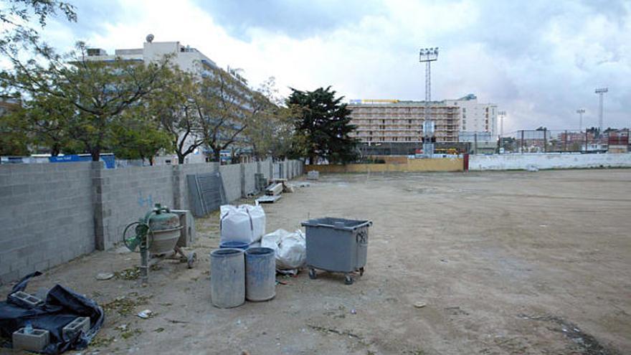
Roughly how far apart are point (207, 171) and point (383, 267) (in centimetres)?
894

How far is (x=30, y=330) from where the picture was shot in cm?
393

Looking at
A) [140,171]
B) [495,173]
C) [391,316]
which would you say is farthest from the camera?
[495,173]

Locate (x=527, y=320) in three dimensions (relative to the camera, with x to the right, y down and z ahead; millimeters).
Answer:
(2435, 1640, 4684)

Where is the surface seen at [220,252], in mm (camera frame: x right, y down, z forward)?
(-1222, 959, 5242)

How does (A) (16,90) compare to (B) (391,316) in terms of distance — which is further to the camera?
(A) (16,90)

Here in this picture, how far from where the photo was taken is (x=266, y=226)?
11.1m

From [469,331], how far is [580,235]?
700cm

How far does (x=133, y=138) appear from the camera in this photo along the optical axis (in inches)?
883

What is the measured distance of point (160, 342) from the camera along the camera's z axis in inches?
163

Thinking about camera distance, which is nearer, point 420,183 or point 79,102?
point 79,102

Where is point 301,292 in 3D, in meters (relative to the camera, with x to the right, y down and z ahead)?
(-0.19, 1.58, 5.59)

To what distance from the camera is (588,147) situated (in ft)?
169

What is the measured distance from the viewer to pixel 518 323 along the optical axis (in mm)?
4605

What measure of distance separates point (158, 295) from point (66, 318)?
136 centimetres

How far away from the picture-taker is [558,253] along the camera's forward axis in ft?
26.0

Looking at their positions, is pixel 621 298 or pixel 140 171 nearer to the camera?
pixel 621 298

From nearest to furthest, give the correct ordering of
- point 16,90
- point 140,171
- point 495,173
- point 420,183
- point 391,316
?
point 391,316
point 140,171
point 16,90
point 420,183
point 495,173

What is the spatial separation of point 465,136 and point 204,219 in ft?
241

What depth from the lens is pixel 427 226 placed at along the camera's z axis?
1107cm

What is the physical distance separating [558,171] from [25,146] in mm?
45139

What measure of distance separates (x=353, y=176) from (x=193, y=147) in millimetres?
20483

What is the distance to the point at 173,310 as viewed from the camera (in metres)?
4.99
